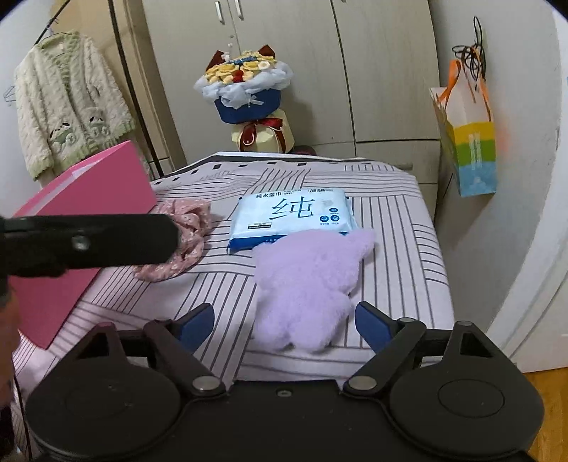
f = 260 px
Can you tell me whether the spot at column 290, row 143 or the spot at column 394, row 269 is closer to the camera?
The spot at column 394, row 269, it seems.

Is the spot at column 133, row 168 nearer the camera than the spot at column 141, row 151 is? Answer yes or no.
yes

In terms of depth, which comes first from the camera: the spot at column 289, row 325 or the spot at column 327, row 151?
It looks like the spot at column 289, row 325 is nearer.

What's the distance to the spot at column 399, row 292 from the camera position?
Roughly 18.3 cm from the viewpoint.

